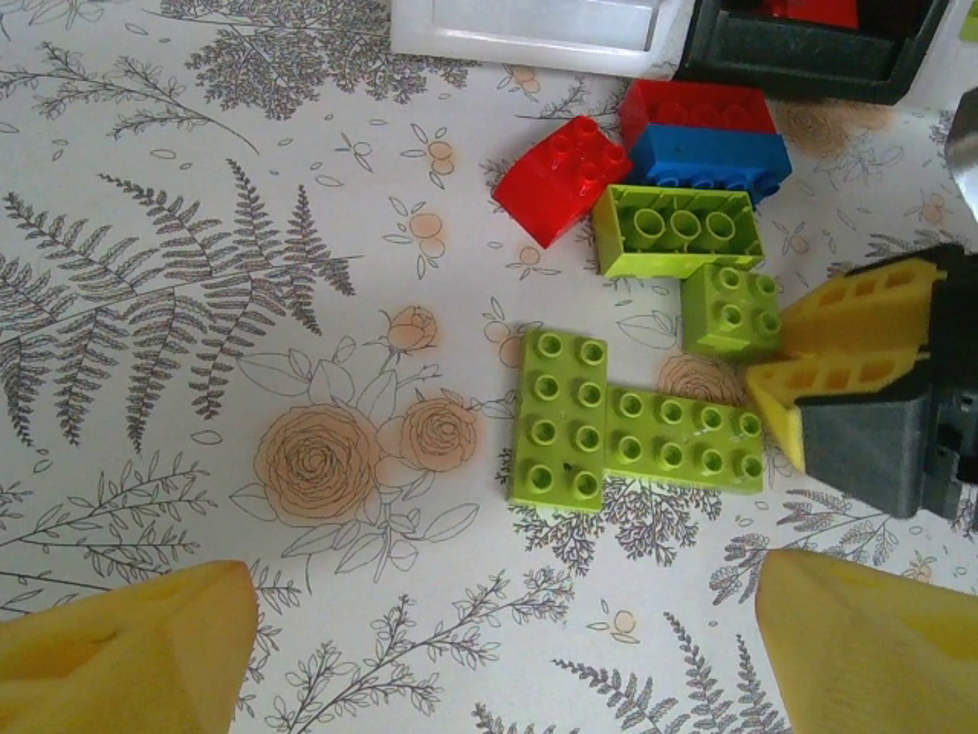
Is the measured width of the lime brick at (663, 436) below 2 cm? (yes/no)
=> no
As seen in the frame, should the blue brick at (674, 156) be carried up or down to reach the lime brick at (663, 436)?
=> down
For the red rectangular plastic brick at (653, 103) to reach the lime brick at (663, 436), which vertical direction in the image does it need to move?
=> down
